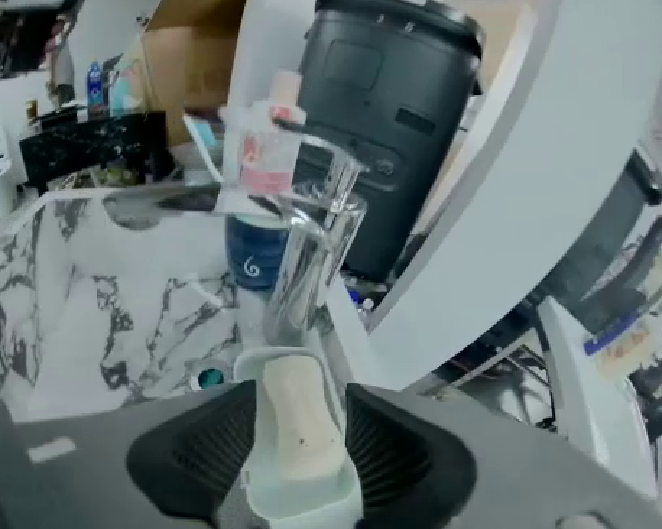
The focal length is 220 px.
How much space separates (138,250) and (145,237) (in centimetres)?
3.4

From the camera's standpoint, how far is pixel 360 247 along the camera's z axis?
0.81 metres

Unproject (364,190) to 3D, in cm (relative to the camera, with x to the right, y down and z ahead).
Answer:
(11.1, -23.8, 69.1)

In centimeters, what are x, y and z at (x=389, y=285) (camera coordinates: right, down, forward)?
(25.6, 8.9, 94.8)

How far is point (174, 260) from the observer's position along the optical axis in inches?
12.80

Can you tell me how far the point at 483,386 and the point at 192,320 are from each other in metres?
1.39

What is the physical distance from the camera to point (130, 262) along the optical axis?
291 mm

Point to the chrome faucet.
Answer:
[308, 257]

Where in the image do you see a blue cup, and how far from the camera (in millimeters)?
[253,263], 206 millimeters

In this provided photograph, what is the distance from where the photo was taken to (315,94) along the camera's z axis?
57.9 centimetres

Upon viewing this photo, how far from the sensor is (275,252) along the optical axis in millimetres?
202

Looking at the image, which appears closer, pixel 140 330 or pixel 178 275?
pixel 140 330

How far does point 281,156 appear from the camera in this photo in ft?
0.74

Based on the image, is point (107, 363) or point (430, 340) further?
point (430, 340)

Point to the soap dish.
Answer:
(305, 503)

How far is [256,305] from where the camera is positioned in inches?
8.67

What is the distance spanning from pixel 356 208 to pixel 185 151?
1.09m

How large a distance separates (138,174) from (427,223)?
5.824ft

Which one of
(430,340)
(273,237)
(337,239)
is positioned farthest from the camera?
(430,340)

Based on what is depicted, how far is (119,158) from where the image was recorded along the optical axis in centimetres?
51.0
